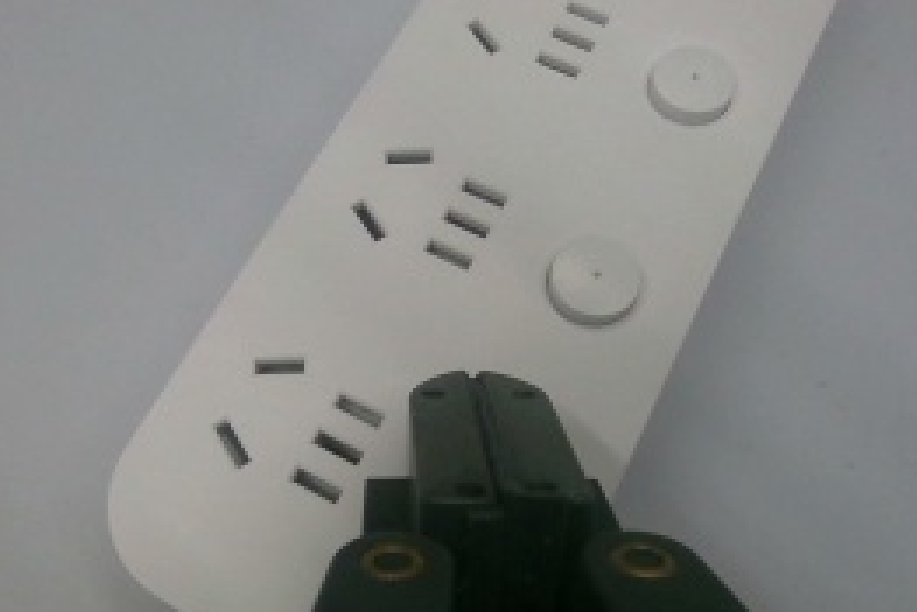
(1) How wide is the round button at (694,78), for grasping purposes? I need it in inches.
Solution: 0.6 in.
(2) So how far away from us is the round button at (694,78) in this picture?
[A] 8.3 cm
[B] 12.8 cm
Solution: [B] 12.8 cm
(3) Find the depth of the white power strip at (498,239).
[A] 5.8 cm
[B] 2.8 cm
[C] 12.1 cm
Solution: [C] 12.1 cm
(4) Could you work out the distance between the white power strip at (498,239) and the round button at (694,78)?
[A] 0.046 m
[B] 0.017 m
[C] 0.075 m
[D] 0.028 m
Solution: [A] 0.046 m
